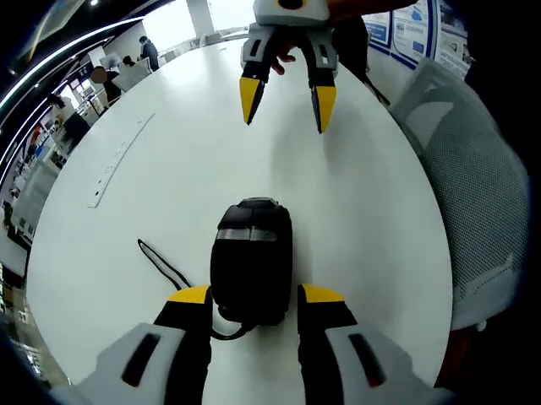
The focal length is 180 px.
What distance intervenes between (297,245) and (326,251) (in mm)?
29

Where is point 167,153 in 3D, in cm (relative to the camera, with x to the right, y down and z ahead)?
(-15.4, -8.4, 25.6)

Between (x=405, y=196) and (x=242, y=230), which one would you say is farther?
(x=405, y=196)

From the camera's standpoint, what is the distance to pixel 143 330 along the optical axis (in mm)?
50

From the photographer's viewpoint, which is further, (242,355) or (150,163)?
(150,163)

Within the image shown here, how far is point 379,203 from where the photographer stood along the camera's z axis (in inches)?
6.85

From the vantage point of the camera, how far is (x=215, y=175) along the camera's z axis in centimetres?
21.7

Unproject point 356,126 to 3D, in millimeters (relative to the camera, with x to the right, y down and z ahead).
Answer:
(155, -129, 244)

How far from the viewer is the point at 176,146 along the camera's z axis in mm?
262

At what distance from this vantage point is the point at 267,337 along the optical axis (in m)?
0.123

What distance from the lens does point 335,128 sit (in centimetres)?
24.4

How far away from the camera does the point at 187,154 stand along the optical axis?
0.246 m

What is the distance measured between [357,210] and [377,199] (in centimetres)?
3.3

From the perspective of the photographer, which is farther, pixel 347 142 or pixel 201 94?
pixel 201 94

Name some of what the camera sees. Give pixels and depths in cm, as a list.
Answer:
- tape measure (251, 254): 8.0 cm

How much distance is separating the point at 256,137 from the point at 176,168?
0.125 metres

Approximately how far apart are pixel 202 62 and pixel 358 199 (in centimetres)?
93.7

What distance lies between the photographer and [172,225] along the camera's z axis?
0.615 feet
